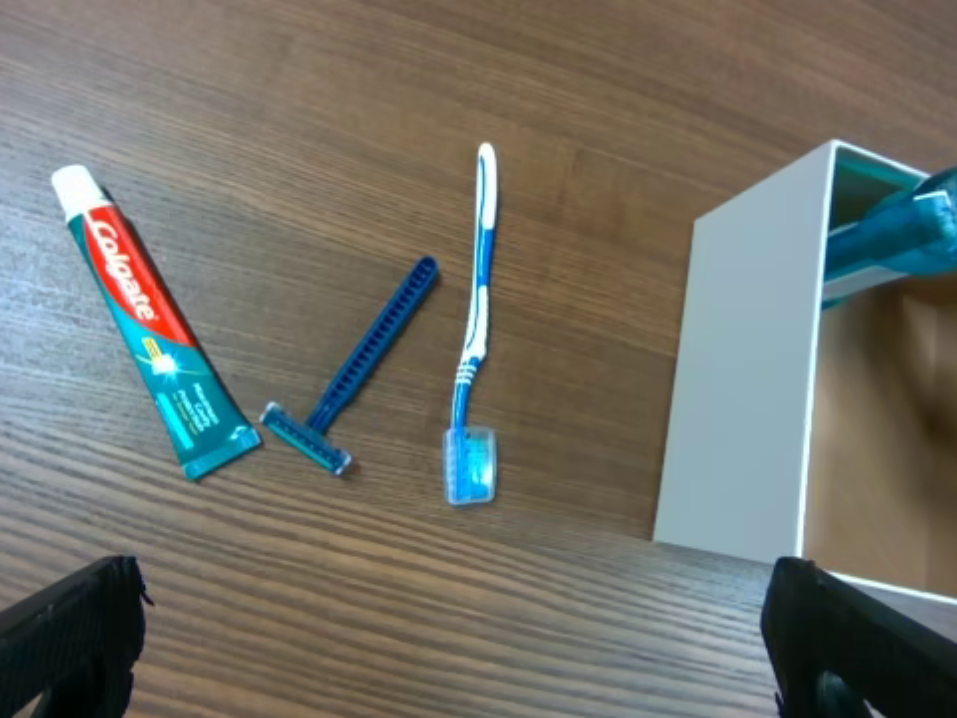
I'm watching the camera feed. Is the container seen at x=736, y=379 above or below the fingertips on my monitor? Above
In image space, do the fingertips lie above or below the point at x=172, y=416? Below
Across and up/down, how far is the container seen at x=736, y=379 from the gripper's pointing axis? Right: 13.1 centimeters / down: 6.9 centimeters
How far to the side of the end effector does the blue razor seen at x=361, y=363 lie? Left: 4.5 centimeters
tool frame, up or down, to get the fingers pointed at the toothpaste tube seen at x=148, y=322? Down
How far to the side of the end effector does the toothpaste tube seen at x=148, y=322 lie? Left: 13.3 centimeters
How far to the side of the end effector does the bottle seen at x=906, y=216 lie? Right: 18.0 centimeters
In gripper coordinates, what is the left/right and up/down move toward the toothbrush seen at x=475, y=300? Right: 0.9 centimeters / down: 4.4 centimeters
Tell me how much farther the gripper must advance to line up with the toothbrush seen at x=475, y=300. 23.6 centimeters
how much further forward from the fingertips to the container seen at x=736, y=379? 19.7 centimeters
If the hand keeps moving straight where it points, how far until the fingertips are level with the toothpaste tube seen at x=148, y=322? 18.6 centimeters
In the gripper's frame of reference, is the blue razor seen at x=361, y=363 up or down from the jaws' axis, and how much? Down: 6.4 centimeters
